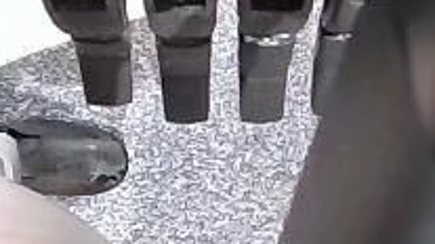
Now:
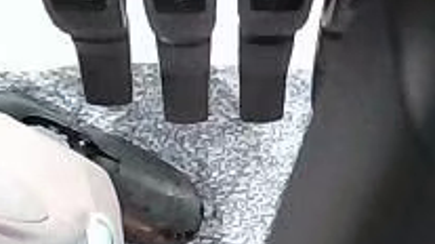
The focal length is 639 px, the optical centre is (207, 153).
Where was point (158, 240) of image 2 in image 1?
[95, 191]
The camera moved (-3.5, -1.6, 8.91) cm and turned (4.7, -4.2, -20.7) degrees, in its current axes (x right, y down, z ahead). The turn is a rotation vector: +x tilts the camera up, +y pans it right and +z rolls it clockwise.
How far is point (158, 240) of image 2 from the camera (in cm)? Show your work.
In image 1: (95, 191)
Lens distortion: small
Corrected for the turn = (95, 191) rotated by (-4.7, 4.2, 20.7) degrees = (126, 209)
Disparity in x = 126 - 158 = -32 px
Pixels from centre = 126 - 207 = -81 px
Depth = (focal length * move right - pixels from centre * move ahead) / disparity = (639 * (-3.5) - (-81) * 8.91) / (-32) = (-2236.5 - (-721.71)) / (-32) = -1514.79 / (-32) = 47.3 cm
